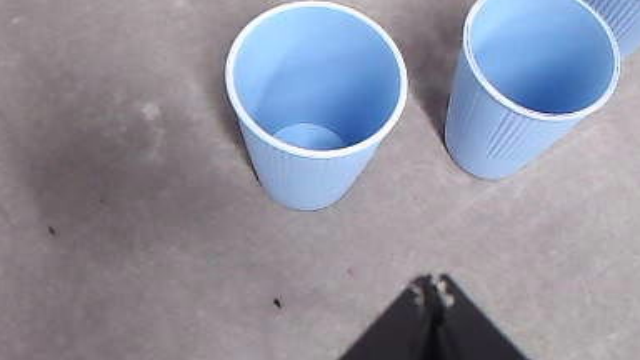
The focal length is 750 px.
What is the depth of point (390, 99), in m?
0.368
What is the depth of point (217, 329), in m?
0.399
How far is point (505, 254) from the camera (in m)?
0.451
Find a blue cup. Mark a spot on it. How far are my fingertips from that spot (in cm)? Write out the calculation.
Where the fingertips would meet: pixel (438, 329), depth ≈ 12.3 cm
Blue cup: pixel (314, 72), depth ≈ 41.6 cm
Forward = object depth - fingertip depth = 41.6 - 12.3 = 29.3 cm
Right of the fingertips ≈ -6.6 cm
Down from the fingertips ≈ -7.1 cm
Straight-line distance = sqrt(forward^2 + right^2 + down^2) = sqrt(29.3^2 + (-6.6)^2 + (-7.1)^2) = 30.9 cm
